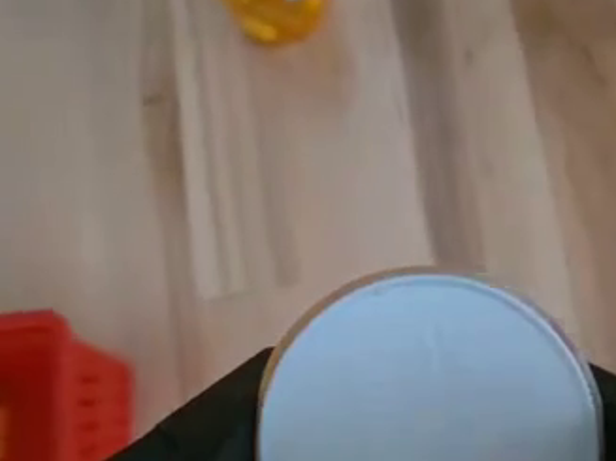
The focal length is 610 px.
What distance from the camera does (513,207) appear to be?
0.209 meters

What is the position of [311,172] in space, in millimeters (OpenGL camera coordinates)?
(2, 21, -229)

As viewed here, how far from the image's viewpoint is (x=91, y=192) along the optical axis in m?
0.249

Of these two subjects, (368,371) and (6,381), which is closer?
(368,371)

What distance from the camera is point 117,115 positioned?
0.254 m

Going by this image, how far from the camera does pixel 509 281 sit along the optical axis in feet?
0.667

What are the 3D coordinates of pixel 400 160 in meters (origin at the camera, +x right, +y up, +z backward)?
(0.034, 0.025, -0.222)

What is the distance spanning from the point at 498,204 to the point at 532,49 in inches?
2.33

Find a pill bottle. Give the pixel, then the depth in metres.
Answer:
(424, 433), 0.077 metres

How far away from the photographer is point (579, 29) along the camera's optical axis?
0.217 m

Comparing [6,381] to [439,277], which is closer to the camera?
[439,277]

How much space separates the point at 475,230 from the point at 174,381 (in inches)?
4.78

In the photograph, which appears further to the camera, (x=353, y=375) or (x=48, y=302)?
(x=48, y=302)

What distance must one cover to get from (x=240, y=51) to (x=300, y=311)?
0.346 feet

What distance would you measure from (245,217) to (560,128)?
0.118 metres

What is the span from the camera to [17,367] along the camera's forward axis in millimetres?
202

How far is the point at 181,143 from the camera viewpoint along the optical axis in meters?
0.244

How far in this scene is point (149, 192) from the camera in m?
0.243
